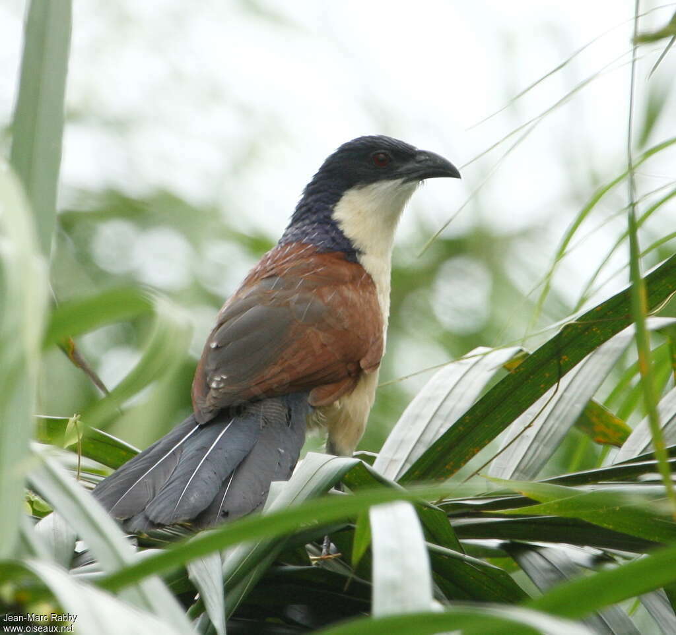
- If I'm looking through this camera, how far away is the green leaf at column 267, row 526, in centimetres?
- 83.1 cm
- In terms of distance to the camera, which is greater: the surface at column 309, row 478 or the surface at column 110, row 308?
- the surface at column 309, row 478
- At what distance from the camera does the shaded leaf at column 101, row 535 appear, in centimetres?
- 86.2 cm
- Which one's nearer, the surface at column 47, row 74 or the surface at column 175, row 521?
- the surface at column 47, row 74
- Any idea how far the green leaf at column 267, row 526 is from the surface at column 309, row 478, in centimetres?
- 28.9 cm
